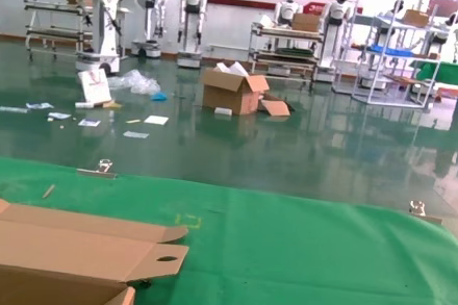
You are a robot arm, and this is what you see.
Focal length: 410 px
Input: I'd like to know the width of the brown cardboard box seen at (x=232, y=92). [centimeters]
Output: 33.6 cm
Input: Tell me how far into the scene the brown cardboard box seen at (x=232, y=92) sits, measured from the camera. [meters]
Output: 4.090 m
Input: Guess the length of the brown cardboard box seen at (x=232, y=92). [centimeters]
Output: 57.1 cm
